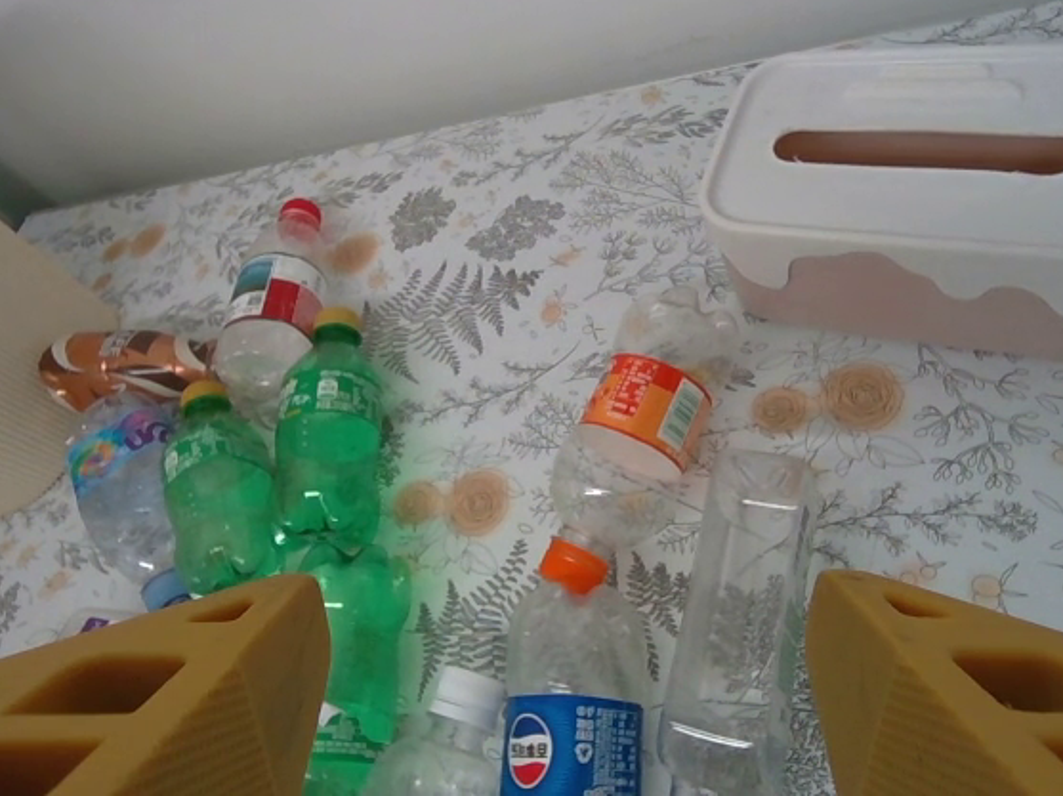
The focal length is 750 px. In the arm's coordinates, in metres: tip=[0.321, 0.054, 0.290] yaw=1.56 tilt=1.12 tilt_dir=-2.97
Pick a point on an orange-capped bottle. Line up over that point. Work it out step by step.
Orange-capped bottle: pixel (628, 434)
Going straight down, the gripper lands at: (807, 793)
Offset right in the picture ≈ -0.049 m
Offset up in the picture ≈ 0.143 m
Picture right, in the arm's axes = (cos(yaw), sin(yaw)) = (cos(1.56), sin(1.56)) = (0.011, 1.000)
Picture up, in the arm's axes = (-sin(yaw), cos(yaw)) = (-1.000, 0.011)
Move = offset right × picture right + offset up × picture up = -0.049 × (0.011, 1.000) + 0.143 × (-1.000, 0.011) = (-0.144, -0.047) m
Target = tip + move = (0.321, 0.054) + (-0.144, -0.047) = (0.177, 0.007) m
Distance to move = √((-0.144)² + (-0.047)²) = 0.151 m
Lined up to begin with (within 0.02 m)? 0.151 ≥ 0.02, so no
